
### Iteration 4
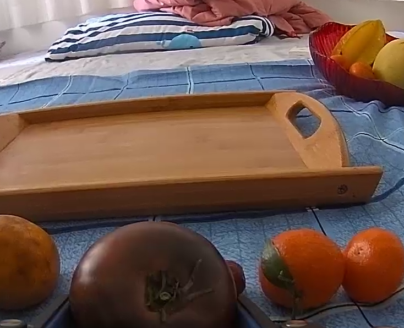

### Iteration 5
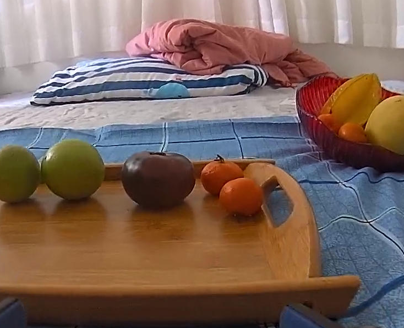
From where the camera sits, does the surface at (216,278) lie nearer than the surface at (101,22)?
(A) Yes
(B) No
A

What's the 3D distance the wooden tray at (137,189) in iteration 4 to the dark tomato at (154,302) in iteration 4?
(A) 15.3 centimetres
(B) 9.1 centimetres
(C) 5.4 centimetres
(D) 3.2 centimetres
A

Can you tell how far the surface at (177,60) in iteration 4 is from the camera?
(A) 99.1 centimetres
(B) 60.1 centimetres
A

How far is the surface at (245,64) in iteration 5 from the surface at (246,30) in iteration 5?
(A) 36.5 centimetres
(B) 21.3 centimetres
B

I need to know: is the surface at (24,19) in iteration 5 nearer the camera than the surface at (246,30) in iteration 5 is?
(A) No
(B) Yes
A

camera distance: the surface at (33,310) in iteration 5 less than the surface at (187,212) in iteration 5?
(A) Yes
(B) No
A

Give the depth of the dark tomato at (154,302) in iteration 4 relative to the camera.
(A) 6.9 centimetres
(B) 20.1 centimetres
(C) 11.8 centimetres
C

